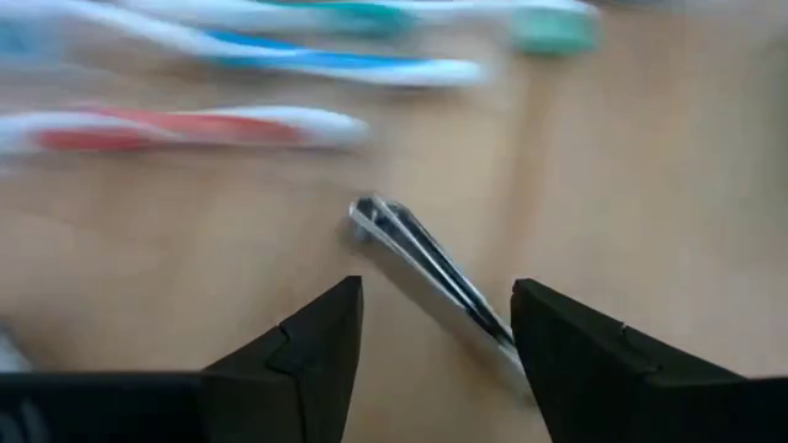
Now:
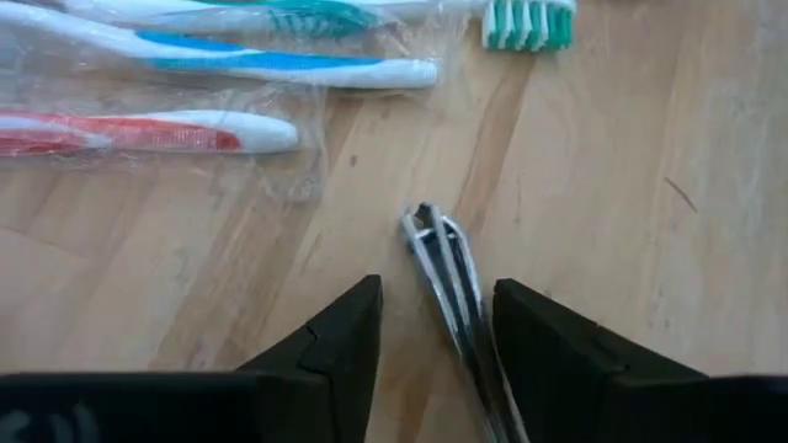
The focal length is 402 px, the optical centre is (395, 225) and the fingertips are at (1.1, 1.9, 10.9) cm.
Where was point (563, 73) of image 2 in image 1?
[586, 75]
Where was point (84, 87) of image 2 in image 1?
[157, 86]
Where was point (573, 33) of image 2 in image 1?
[591, 38]
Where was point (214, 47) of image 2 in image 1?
[279, 47]
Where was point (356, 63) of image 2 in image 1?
[411, 63]
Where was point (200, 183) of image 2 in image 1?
[270, 176]
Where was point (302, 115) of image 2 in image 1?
[360, 110]
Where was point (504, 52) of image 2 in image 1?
[537, 54]
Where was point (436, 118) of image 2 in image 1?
[480, 114]
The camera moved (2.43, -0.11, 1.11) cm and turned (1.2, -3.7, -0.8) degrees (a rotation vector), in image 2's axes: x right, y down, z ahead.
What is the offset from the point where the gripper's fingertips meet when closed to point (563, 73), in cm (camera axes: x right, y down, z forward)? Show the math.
In image 1: (586, 75)
Lens distortion: small
Without the rotation = (586, 75) rotated by (-1.2, 3.7, 0.8) degrees = (619, 83)
Shift in x = 619 - 563 = 56 px
Pixels from centre = 619 - 395 = 224 px
Depth = (focal length · move right - pixels from centre · move ahead) / shift = (402 · 2.43 - 224 · 1.11) / 56 = (976.86 - 248.64) / 56 = 728.22 / 56 = 13.0 cm
Right of the camera = (x - centre x) · depth / focal length = (563 - 395) · 13.0 / 402 = 5.4 cm
Down from the camera = (y - centre y) · depth / focal length = (73 - 225) · 13.0 / 402 = -4.9 cm
From the fingertips = (right, down, depth) - fingertips = (5.4, -4.9, 13.0) - (1.1, 1.9, 10.9) = (4.3, -6.8, 2.1) cm
Between the fingers? no
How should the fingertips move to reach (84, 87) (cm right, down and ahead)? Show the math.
In image 1: (157, 86)
Lens distortion: small
Without the rotation = (157, 86) rotated by (-1.2, 3.7, 0.8) degrees = (194, 97)
Shift in x = 194 - 84 = 110 px
Pixels from centre = 194 - 395 = -201 px
Depth = (focal length · move right - pixels from centre · move ahead) / shift = (402 · 2.43 - (-201) · 1.11) / 110 = (976.86 - (-223.11)) / 110 = 1199.97 / 110 = 10.9 cm
Right of the camera = (x - centre x) · depth / focal length = (84 - 395) · 10.9 / 402 = -8.4 cm
Down from the camera = (y - centre y) · depth / focal length = (87 - 225) · 10.9 / 402 = -3.7 cm
From the fingertips = (right, down, depth) - fingertips = (-8.4, -3.7, 10.9) - (1.1, 1.9, 10.9) = (-9.5, -5.6, 0.0) cm
Between the fingers? no
